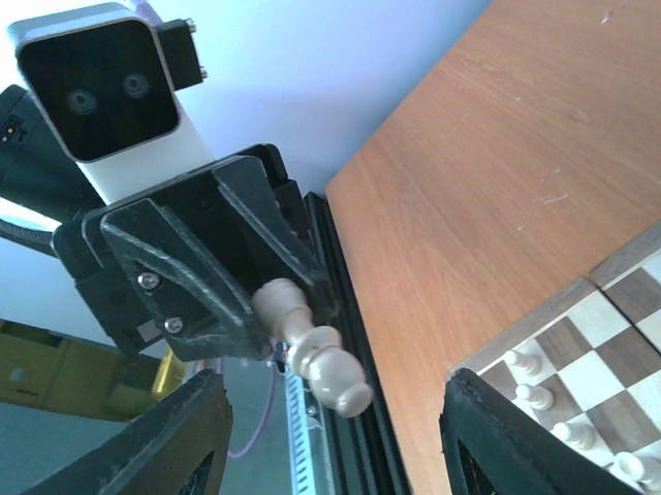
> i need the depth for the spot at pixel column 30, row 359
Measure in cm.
168.7
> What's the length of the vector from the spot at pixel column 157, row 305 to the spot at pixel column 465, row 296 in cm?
33.1
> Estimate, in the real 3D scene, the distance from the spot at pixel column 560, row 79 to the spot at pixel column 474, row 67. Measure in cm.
15.3
